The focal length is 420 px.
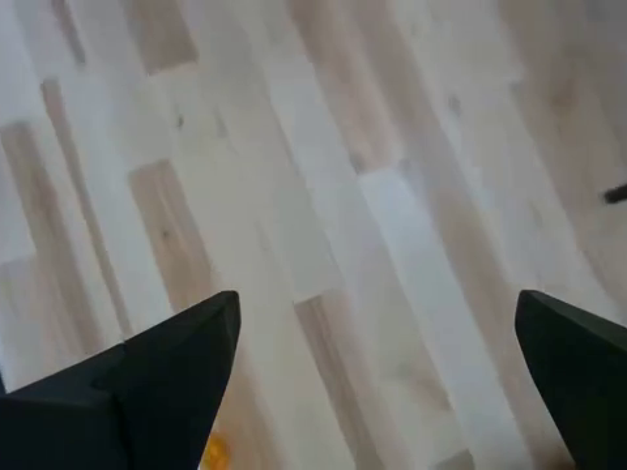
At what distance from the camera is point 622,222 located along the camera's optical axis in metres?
0.344

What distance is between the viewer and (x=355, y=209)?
35.1cm

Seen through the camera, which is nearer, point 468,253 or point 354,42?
point 468,253

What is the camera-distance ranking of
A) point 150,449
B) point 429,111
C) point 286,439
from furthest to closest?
point 429,111
point 286,439
point 150,449

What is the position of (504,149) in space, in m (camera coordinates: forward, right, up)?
(0.354, 0.165, 0.074)

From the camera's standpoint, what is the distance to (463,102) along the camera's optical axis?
35.9cm

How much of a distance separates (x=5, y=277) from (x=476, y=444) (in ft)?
1.301

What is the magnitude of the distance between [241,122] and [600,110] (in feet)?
1.029

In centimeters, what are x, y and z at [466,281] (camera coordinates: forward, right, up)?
(34.2, 12.7, -3.8)

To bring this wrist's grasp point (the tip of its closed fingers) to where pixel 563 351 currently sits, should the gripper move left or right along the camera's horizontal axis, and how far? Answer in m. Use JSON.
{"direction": "right", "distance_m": 0.034}

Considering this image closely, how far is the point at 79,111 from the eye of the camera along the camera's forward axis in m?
0.365

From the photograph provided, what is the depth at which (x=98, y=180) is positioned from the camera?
358 millimetres

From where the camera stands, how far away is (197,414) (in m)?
0.085

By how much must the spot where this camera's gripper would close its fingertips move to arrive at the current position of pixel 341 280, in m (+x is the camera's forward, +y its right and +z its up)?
(0.236, 0.006, -0.018)

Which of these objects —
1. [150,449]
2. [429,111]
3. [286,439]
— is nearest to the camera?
[150,449]

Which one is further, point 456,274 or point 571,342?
point 456,274

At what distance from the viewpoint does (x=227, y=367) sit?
10.0 cm

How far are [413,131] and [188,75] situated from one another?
0.197 meters

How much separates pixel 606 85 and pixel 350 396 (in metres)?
0.349

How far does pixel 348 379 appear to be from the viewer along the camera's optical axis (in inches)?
13.20

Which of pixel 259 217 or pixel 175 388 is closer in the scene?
pixel 175 388

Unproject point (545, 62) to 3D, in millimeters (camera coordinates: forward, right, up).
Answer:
(361, 206, 154)

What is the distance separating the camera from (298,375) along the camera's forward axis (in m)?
0.337

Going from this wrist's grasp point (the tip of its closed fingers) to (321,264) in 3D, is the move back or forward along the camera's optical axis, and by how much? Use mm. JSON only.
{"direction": "forward", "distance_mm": 238}

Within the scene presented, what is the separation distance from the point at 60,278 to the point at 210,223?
12.6 centimetres

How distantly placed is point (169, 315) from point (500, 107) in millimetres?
328

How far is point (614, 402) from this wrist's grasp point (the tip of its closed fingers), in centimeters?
5.3
